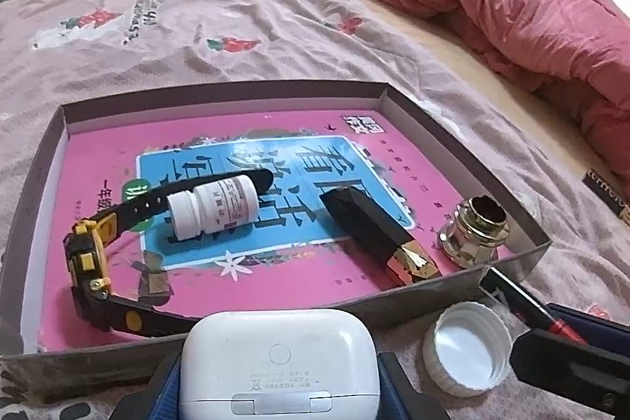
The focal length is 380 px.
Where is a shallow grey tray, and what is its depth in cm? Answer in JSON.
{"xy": [19, 239], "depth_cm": 16.3}
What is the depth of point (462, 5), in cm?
65.5
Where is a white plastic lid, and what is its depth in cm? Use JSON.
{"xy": [464, 350], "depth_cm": 18.7}
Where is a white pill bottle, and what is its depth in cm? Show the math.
Position in the image: (213, 209)
Edges: (171, 219), (258, 194)
Apparent size = √((258 − 171)² + (219 − 194)²) = 91 px
Physical size ≈ 4.8 cm
Distance from the camera = focal length × physical size / apparent size = 380 × 4.8 / 91 = 20.0 cm
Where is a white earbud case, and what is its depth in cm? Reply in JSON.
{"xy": [278, 381], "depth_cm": 10.0}
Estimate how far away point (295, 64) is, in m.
0.418
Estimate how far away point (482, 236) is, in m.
0.200
